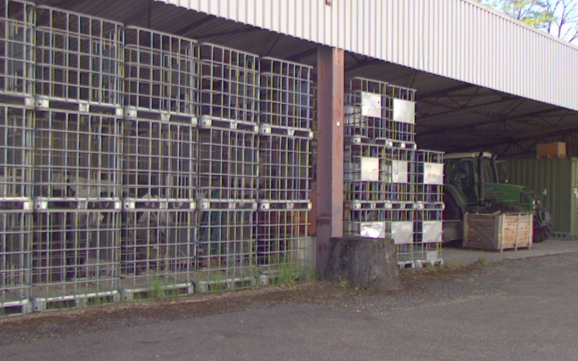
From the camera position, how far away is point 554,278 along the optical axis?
11922 mm

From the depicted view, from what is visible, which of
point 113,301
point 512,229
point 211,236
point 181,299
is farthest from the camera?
point 512,229

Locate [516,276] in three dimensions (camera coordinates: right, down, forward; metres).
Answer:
(4.10, 1.70, 12.12)

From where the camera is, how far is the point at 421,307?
27.8 feet

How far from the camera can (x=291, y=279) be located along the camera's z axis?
989 centimetres

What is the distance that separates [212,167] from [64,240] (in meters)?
2.29

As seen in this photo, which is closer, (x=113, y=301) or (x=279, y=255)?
(x=113, y=301)

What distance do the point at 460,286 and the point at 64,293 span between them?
637cm

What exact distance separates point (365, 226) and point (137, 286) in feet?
16.1

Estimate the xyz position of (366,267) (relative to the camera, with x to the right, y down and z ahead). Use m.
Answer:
(1.19, 1.31, 10.11)

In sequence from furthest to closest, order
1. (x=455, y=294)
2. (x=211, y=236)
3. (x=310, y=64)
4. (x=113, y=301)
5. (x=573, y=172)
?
(x=573, y=172) → (x=310, y=64) → (x=455, y=294) → (x=211, y=236) → (x=113, y=301)

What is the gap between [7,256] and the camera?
292 inches

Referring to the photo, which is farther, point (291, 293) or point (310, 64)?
point (310, 64)

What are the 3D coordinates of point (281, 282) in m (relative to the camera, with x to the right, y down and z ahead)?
(-0.14, 1.53, 9.74)

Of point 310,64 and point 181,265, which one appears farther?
point 310,64

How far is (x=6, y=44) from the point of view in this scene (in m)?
6.63

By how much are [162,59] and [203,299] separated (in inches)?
123

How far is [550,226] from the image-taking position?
21.8 meters

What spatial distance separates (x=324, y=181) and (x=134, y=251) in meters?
3.75

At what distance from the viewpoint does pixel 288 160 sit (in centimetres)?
1097

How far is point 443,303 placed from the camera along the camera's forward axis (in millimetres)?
8767

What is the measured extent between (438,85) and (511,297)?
14239 millimetres

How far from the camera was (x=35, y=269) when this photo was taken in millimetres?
8187
